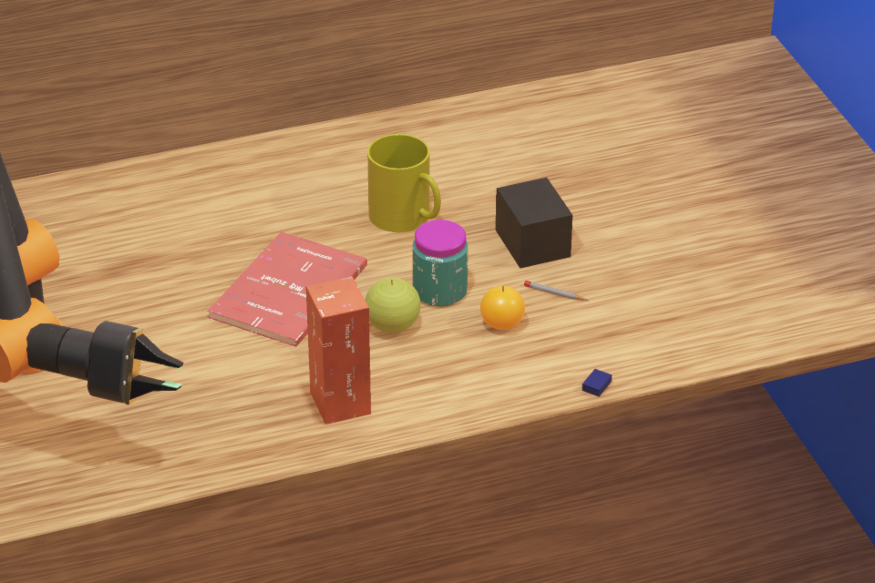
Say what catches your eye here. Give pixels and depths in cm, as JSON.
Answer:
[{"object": "pen", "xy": [553, 291], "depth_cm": 340.0}, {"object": "jar", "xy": [440, 262], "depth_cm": 332.7}]

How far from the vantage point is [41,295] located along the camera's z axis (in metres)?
3.24

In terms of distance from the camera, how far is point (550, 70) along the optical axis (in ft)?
16.73

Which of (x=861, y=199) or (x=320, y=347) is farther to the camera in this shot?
(x=861, y=199)

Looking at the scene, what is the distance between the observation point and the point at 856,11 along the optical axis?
11.945ft

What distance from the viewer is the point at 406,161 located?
3.54 metres

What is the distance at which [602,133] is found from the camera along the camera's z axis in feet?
12.20

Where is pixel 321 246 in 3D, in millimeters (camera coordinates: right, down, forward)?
(-167, -65, 3470)

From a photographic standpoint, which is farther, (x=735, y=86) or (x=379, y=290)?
(x=735, y=86)

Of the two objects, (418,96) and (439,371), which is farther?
(418,96)

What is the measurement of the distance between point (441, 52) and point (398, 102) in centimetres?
21.2

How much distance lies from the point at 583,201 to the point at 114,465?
2.827 feet

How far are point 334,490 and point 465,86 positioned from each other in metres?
1.26

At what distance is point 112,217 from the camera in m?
3.55

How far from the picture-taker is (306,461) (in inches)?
123.17

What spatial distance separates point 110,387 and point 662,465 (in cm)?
135.3

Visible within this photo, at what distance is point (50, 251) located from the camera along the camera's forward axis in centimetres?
319.6

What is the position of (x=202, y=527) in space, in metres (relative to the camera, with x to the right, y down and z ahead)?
(-0.390, 0.393, 4.006)
